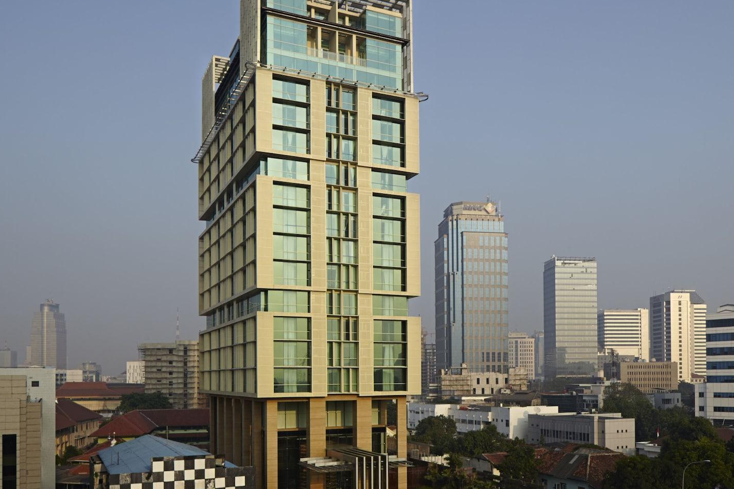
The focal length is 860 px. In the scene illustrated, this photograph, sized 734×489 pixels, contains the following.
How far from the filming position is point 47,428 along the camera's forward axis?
7978 centimetres

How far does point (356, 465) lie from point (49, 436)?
27.4 meters

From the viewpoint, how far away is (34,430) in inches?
2326

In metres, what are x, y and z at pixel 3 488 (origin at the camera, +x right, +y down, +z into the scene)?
(-23.21, 15.59, 57.28)

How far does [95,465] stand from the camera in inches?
3117

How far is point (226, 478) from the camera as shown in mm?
64316

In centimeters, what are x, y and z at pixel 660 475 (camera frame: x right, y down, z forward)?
(2529, 1985, 7317)

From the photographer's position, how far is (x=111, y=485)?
61448 mm

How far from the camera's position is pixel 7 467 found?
57.6 metres

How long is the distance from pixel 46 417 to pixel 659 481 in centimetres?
5473

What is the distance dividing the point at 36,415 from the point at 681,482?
51.5 metres

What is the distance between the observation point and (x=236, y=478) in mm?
64653

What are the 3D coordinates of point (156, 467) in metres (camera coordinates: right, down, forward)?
(-14.86, 15.77, 62.52)

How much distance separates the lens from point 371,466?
3083 inches

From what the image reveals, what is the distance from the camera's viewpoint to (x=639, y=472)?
241ft
